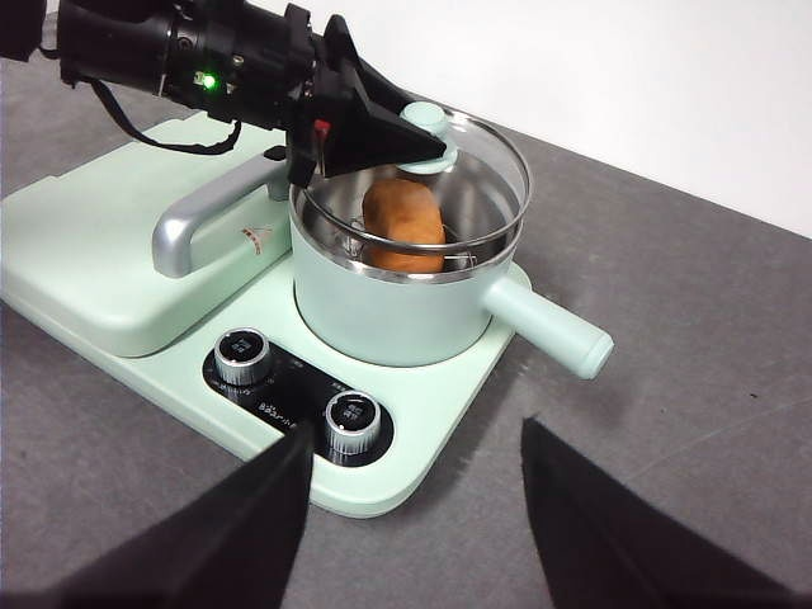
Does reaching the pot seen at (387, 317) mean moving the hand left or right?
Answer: left
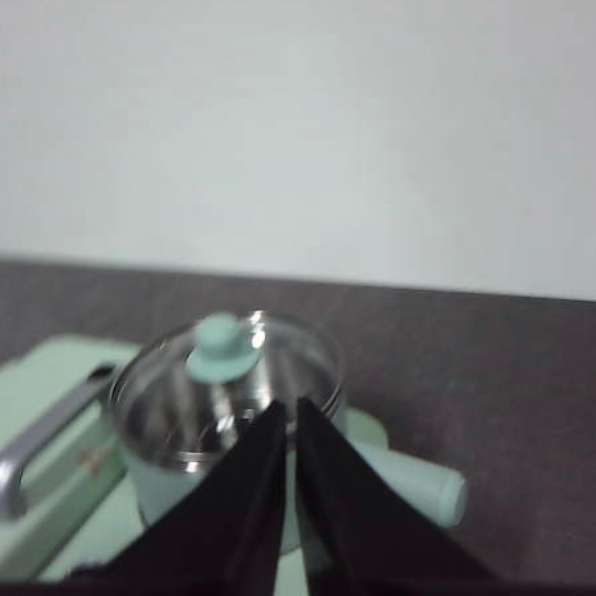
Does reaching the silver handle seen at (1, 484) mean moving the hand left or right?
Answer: left
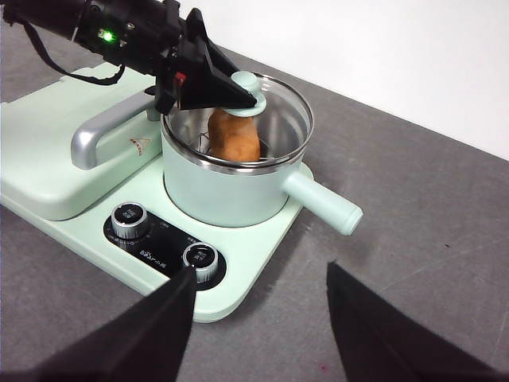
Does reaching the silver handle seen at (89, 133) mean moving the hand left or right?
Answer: left
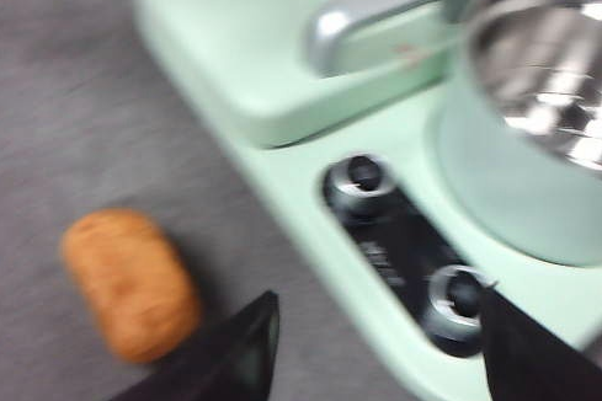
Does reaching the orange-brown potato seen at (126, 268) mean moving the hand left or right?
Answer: left
